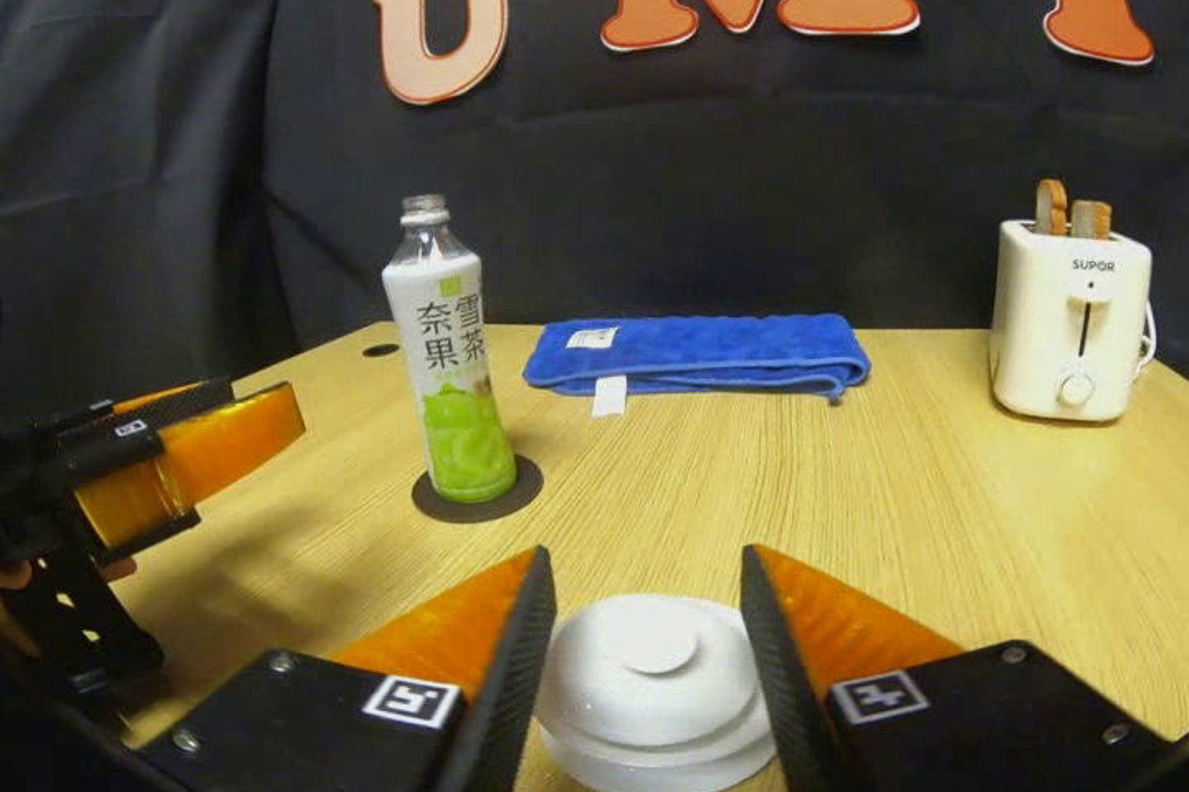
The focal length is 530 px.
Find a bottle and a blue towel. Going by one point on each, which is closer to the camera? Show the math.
Bottle: at (432, 273), depth: about 27.8 cm
Blue towel: at (792, 353), depth: about 53.6 cm
Depths: 27.8 < 53.6
Closer: bottle
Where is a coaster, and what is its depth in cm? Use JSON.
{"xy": [462, 513], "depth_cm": 32.7}
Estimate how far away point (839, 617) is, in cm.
9.7
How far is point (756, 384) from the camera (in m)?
0.51
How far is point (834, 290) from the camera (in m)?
0.64
